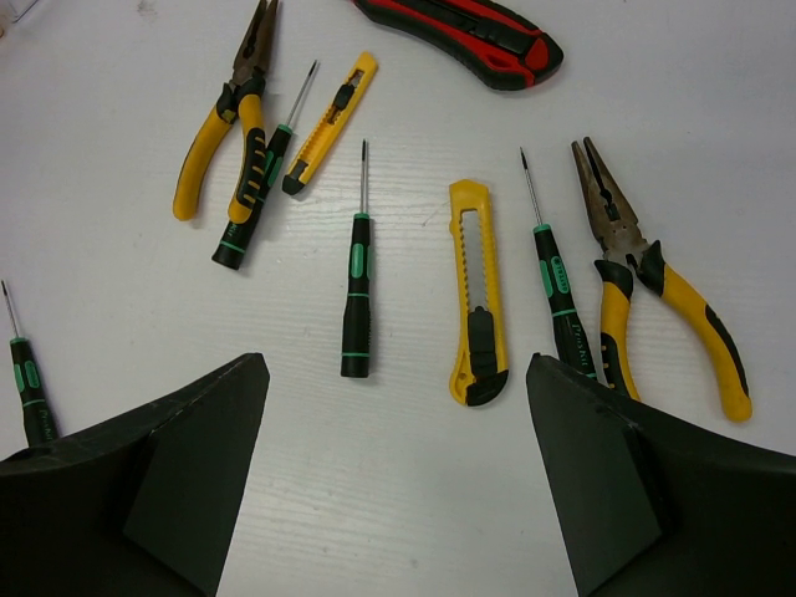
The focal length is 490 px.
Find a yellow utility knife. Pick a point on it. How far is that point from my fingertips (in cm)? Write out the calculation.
Where the fingertips would meet: at (393, 365), depth ≈ 14.9 cm
Yellow utility knife: at (475, 292), depth ≈ 27.5 cm
Ahead = object depth - fingertip depth = 27.5 - 14.9 = 12.6 cm
Right of the fingertips ≈ 4.6 cm
Down from the fingertips ≈ -2.3 cm
Distance = sqrt(ahead^2 + right^2 + down^2) = sqrt(12.6^2 + 4.6^2 + (-2.3)^2) = 13.6 cm
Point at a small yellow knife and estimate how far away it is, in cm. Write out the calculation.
Pixel: (330, 118)
Opposite edges: (287, 193), (373, 58)
Apparent size = sqrt((373 - 287)^2 + (193 - 58)^2) = 160 px
True size ≈ 10.0 cm
Depth = focal length * true size / apparent size = 490 * 10.0 / 160 = 30.6 cm
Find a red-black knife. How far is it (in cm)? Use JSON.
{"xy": [460, 25], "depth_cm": 28.0}
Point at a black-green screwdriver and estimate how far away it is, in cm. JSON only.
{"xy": [357, 292], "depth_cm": 28.4}
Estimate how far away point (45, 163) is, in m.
0.364
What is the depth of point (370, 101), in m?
0.306
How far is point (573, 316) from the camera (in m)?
0.255
